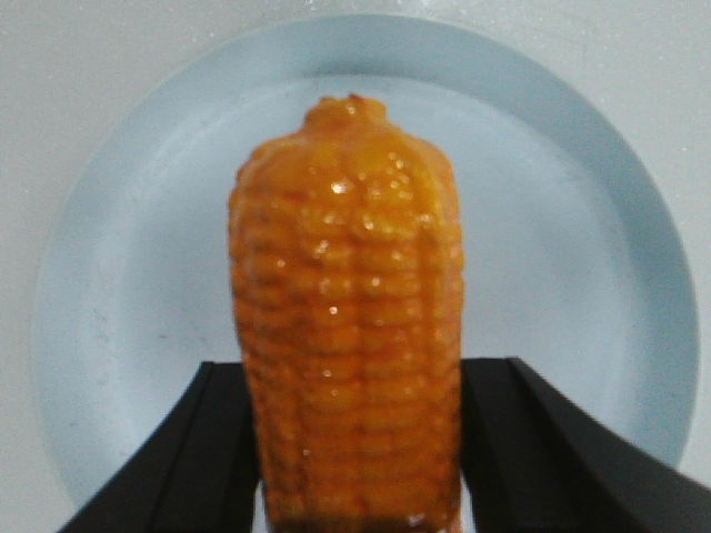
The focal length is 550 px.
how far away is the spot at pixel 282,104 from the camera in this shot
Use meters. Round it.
~0.17 m
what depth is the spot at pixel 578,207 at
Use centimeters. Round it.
~17 cm
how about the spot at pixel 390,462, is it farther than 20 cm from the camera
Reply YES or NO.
NO
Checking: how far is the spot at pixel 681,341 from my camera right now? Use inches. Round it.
~6 in
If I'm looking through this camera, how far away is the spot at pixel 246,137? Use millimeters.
~169 mm
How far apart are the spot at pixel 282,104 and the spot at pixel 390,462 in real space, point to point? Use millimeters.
~117 mm
